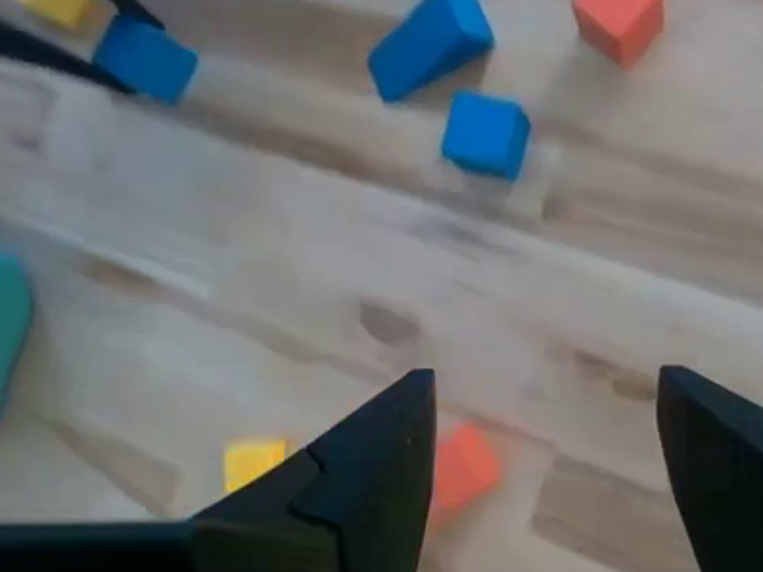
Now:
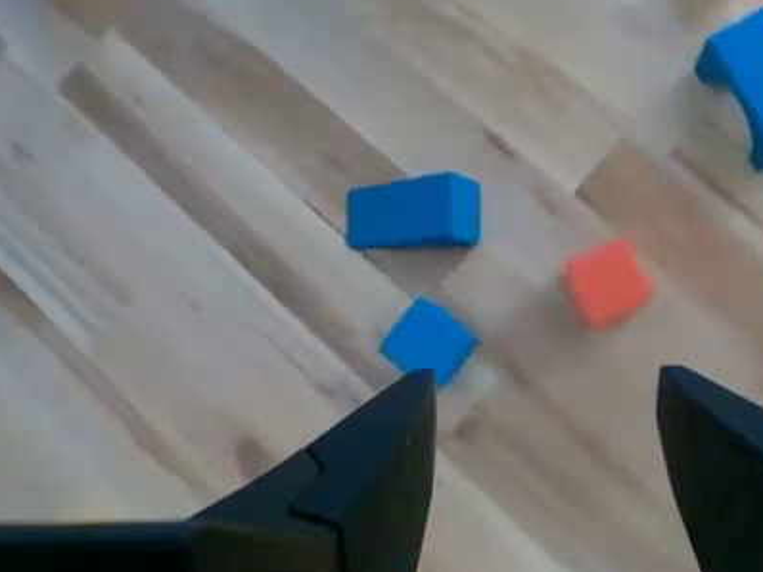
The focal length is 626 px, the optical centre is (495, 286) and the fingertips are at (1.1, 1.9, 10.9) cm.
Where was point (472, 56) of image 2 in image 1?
out of view
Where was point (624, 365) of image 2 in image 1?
[671, 82]
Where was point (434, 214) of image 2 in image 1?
[442, 25]
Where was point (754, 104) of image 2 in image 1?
out of view
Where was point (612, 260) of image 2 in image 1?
out of view
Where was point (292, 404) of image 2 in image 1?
[393, 257]
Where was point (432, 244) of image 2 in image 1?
[455, 61]
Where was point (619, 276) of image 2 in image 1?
out of view
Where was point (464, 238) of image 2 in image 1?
[477, 33]
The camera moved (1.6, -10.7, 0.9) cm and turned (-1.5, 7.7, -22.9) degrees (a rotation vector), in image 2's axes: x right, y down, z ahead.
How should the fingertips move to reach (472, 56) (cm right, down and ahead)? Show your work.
In image 1: out of view, so can't triangulate
Depth by eye ~ 30.9 cm
Right of the camera = (x - centre x) * depth / focal length = (472 - 495) * 30.9 / 626 = -1.1 cm
Down from the camera = (y - centre y) * depth / focal length = (56 - 286) * 30.9 / 626 = -11.4 cm
From the fingertips = (right, down, depth) - fingertips = (-1.1, -11.4, 30.9) - (1.1, 1.9, 10.9) = (-2.2, -13.3, 20.0) cm
Between the fingers? no
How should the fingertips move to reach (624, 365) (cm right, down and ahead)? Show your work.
In image 1: (671, 82)
Lens distortion: small
Without the rotation = (671, 82) rotated by (1.5, -7.7, 22.9) degrees = (652, 138)
Parallax in y = 138 - 365 = -227 px
Pixels from centre = 138 - 286 = -148 px
Depth = (focal length * move down - pixels from centre * move ahead) / parallax = (626 * (-10.7) - (-148) * 0.9) / (-227) = (-6698.2 - (-133.2)) / (-227) = -6565 / (-227) = 28.9 cm
Right of the camera = (x - centre x) * depth / focal length = (624 - 495) * 28.9 / 626 = 6.0 cm
Down from the camera = (y - centre y) * depth / focal length = (365 - 286) * 28.9 / 626 = 3.6 cm
From the fingertips = (right, down, depth) - fingertips = (6.0, 3.6, 28.9) - (1.1, 1.9, 10.9) = (4.9, 1.7, 18.0) cm
Between the fingers? no
